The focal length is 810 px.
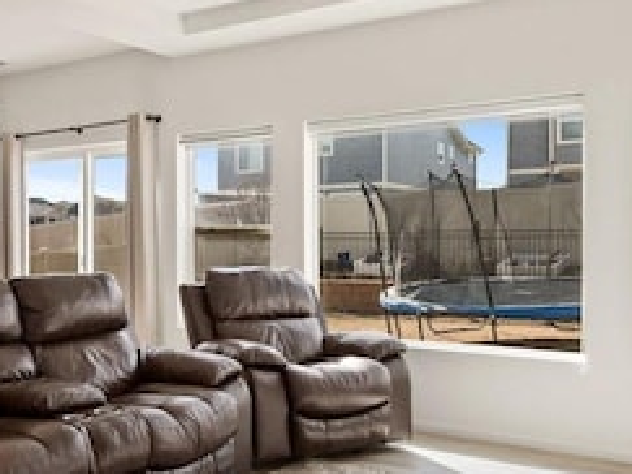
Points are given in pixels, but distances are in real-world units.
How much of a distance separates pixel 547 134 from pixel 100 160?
11.5 feet

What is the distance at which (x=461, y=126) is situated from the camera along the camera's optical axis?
5.04 metres

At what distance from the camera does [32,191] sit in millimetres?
6864

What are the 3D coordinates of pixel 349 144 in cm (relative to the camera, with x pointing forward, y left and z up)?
(540, -20, 60)

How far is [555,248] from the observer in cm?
475

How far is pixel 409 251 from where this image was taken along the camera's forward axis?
532 cm

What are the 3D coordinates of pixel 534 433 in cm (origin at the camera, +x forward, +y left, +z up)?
(453, -118, -109)

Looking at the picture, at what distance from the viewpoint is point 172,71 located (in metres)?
5.93

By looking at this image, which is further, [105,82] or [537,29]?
[105,82]

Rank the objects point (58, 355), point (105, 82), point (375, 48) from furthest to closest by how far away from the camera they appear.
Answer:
point (105, 82)
point (375, 48)
point (58, 355)

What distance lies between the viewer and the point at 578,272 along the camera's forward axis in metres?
4.61

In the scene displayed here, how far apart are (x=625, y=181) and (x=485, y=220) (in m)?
0.93

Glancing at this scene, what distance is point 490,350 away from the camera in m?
4.77

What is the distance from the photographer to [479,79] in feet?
15.6

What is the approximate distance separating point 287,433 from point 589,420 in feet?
5.37

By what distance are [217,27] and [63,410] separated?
9.73ft

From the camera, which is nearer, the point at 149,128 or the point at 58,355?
the point at 58,355

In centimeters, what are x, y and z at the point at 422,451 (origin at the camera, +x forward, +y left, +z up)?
(431, -55, -114)

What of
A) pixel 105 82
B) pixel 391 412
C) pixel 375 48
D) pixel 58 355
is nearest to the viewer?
pixel 58 355

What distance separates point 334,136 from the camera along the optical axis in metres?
5.41

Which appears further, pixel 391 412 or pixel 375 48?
pixel 375 48

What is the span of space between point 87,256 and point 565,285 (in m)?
3.80

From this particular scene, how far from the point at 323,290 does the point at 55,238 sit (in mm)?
2594
